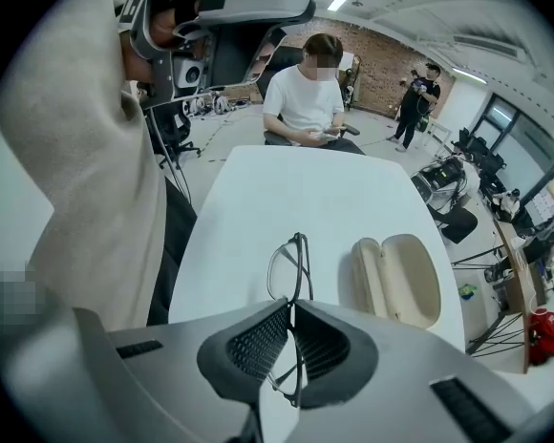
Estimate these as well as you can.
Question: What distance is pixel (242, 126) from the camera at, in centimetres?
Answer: 246 cm.

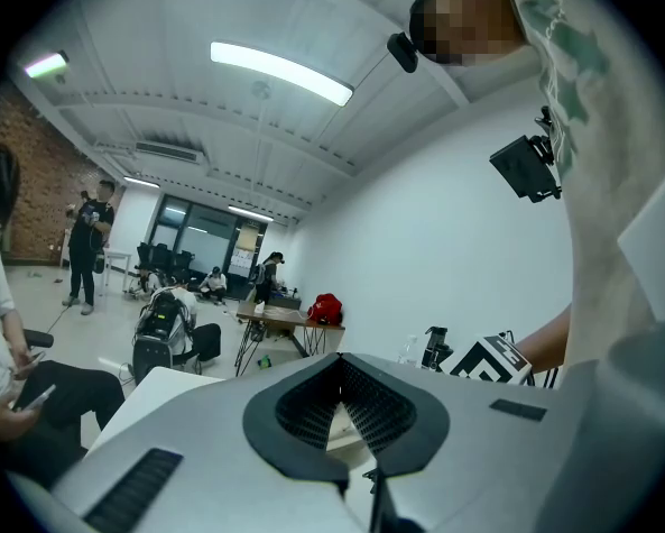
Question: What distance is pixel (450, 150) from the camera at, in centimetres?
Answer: 102 cm.

